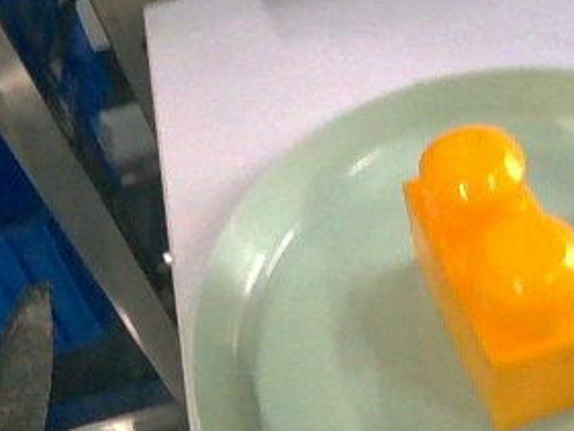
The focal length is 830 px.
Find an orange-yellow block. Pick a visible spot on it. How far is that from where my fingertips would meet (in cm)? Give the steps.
Where the fingertips would meet: at (376, 371), depth ~ 10.0 cm
Orange-yellow block: at (530, 329), depth ~ 18.9 cm
Ahead = object depth - fingertip depth = 18.9 - 10.0 = 8.9 cm
Right of the fingertips ~ 4.3 cm
Down from the fingertips ~ 1.1 cm
Total distance = sqrt(ahead**2 + right**2 + down**2) = sqrt(8.9**2 + 4.3**2 + 1.1**2) = 9.9 cm
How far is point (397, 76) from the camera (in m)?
0.328
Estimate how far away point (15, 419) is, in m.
0.094
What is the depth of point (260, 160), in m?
0.309
